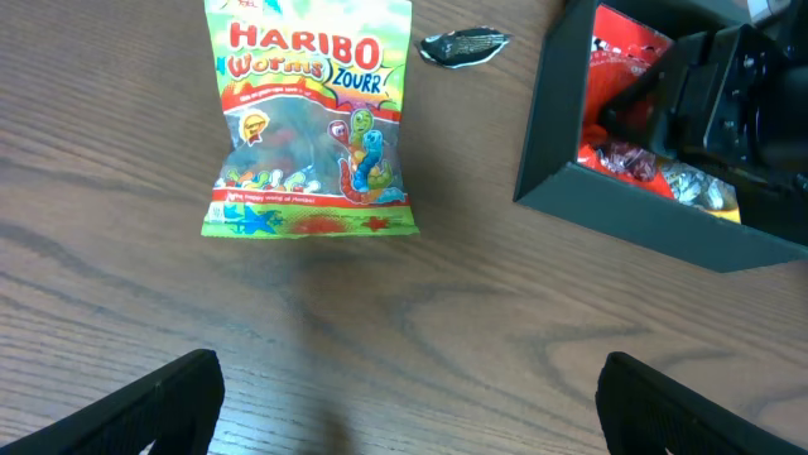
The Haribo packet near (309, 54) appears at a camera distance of 28.2 cm.
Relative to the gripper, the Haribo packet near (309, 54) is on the left.
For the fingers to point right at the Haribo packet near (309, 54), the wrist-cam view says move up.
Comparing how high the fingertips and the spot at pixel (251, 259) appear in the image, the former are lower.
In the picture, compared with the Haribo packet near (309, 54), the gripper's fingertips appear lower.
